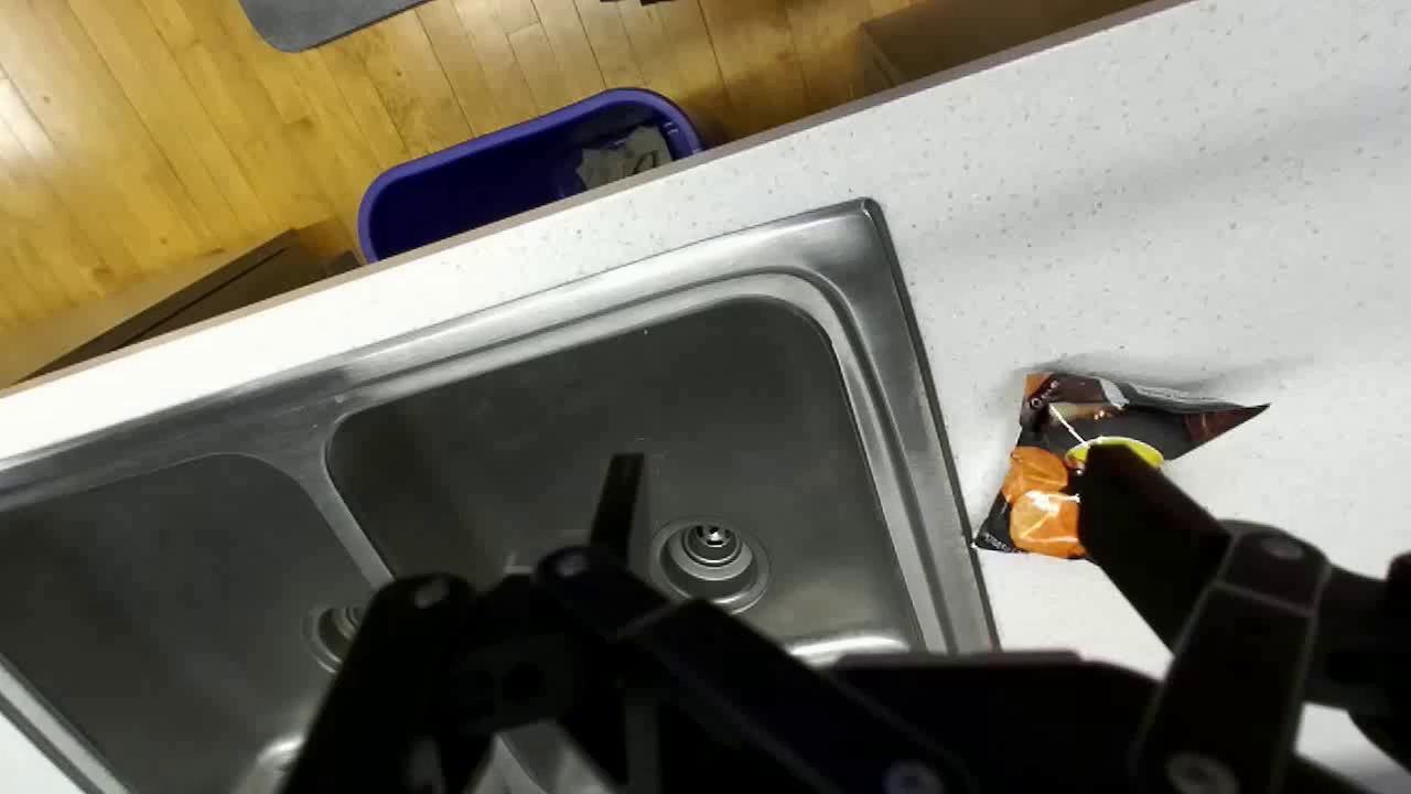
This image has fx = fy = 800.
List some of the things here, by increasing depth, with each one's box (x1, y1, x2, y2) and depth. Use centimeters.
stainless steel sink: [0, 202, 991, 794], 80.4 cm
blue plastic trash bin: [358, 89, 703, 262], 83.5 cm

